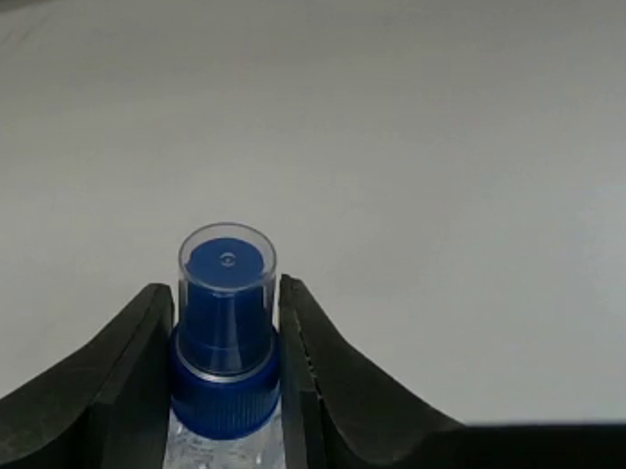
the spot at (156, 381) to the spot at (110, 432) dist (cm) = 3.3
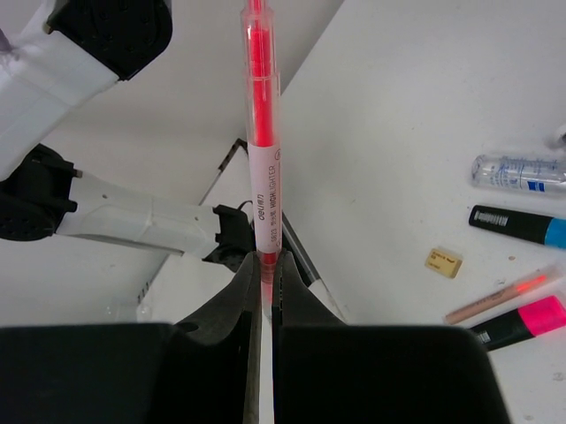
the spot at (432, 299) to the spot at (279, 199) dist (cm) = 34.3
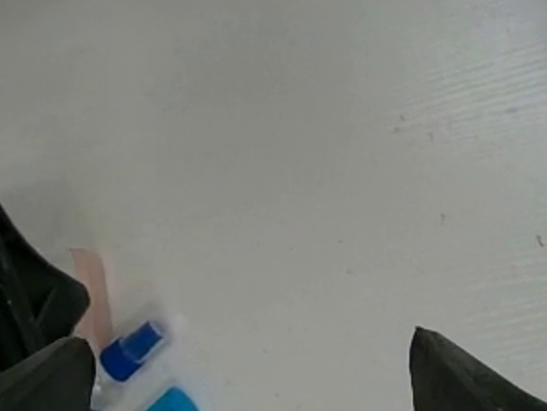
the spot at (479, 381) to the spot at (194, 265) dist (cm) = 33.1
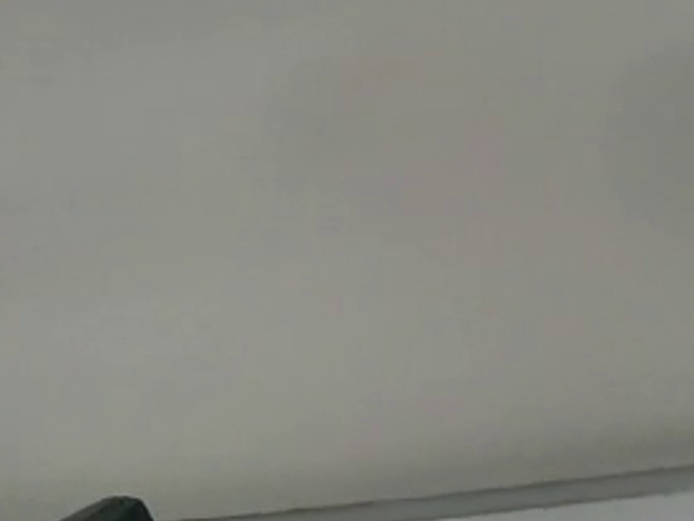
the spot at (428, 220) to the spot at (496, 212) dist (cm) = 3.4
